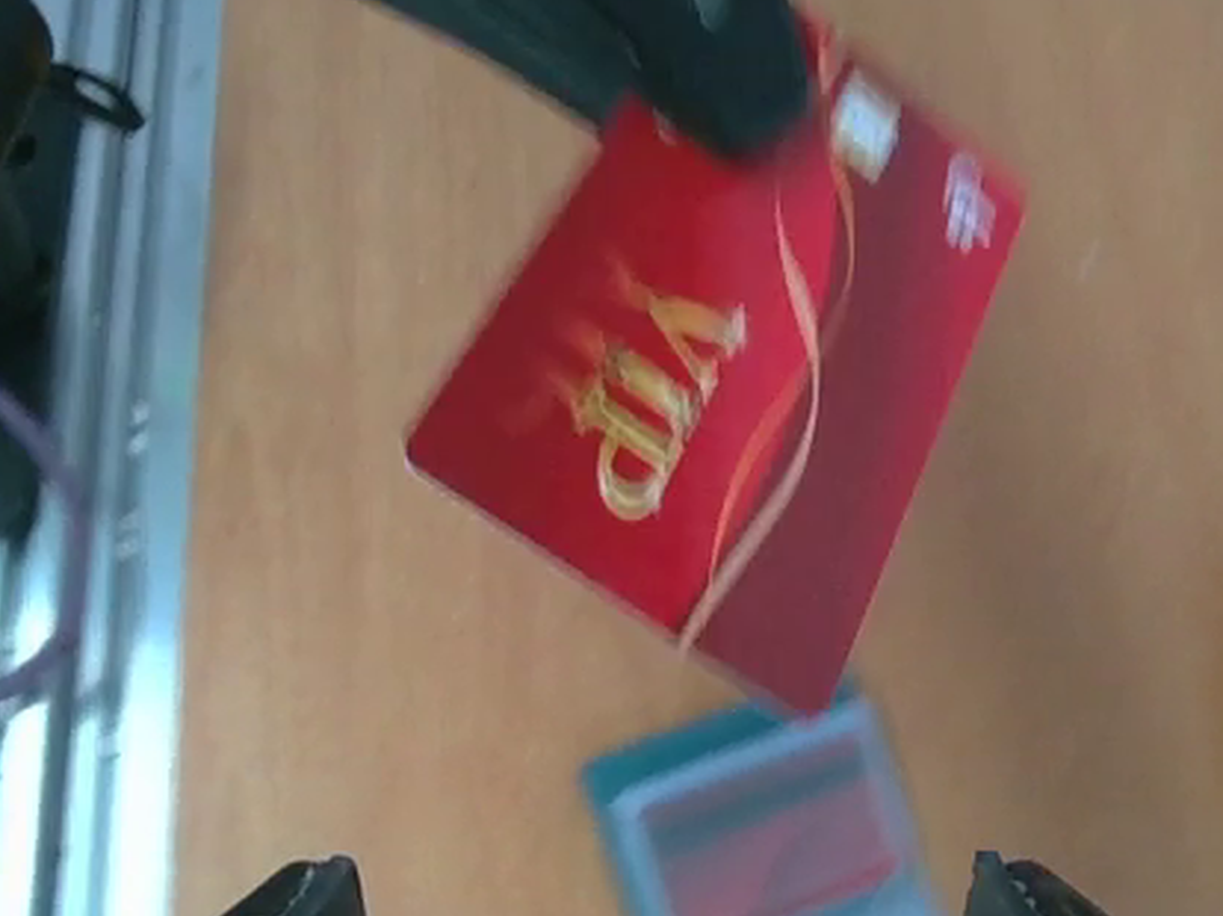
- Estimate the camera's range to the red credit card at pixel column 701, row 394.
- Roughly 13.2 centimetres.
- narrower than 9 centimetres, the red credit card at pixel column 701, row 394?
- Yes
